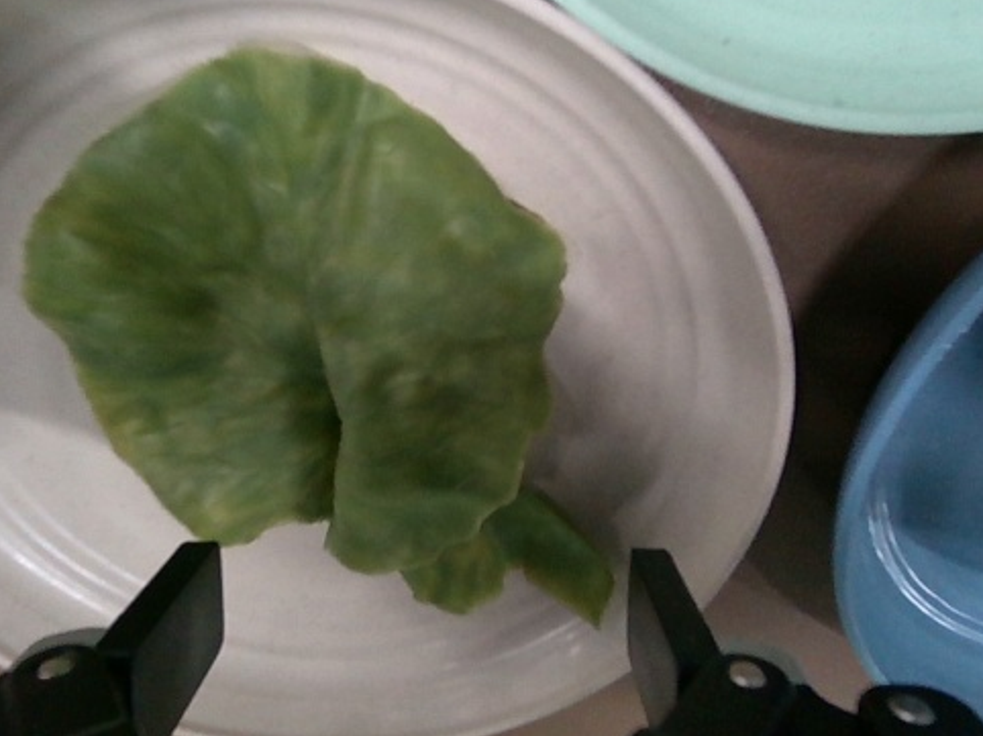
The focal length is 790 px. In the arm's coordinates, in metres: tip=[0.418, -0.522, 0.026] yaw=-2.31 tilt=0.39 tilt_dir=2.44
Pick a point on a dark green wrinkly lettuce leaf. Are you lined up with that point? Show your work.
Dark green wrinkly lettuce leaf: pixel (294, 292)
Spot straight below the gripper: (426, 579)
Gap right in the image ≈ -0.021 m
Gap up in the image ≈ 0.065 m
Image right, in the arm's axes = (cos(yaw), sin(yaw)) = (cos(-2.31), sin(-2.31)) = (-0.674, -0.739)
Image up, in the arm's axes = (-sin(yaw), cos(yaw)) = (0.739, -0.674)
Move = gap right × image right + gap up × image up = -0.021 × (-0.674, -0.739) + 0.065 × (0.739, -0.674) = (0.062, -0.028) m
Goal = tip + move = (0.418, -0.522) + (0.062, -0.028) = (0.480, -0.550) m
Length of the move = √(0.062² + (-0.028)²) = 0.068 m
Lined up (within 0.02 m)? 0.068 ≥ 0.02, so no
